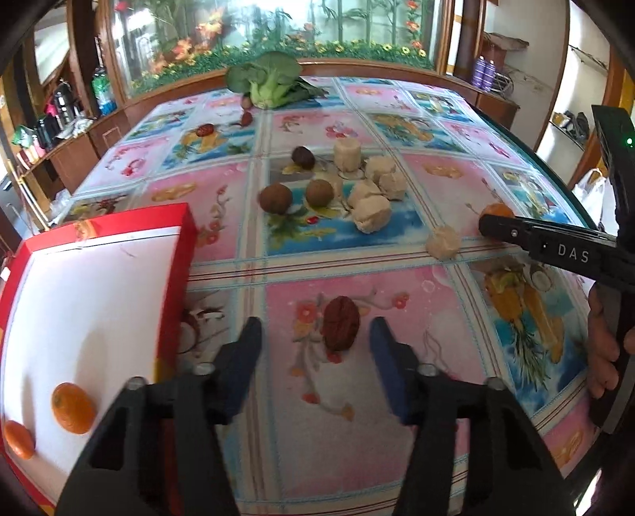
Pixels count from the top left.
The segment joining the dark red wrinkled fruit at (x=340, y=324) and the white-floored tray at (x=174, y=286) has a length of ten centimetres.
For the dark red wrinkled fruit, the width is two centimetres.
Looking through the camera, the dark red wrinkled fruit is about twelve centimetres away.
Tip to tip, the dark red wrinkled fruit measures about three centimetres.
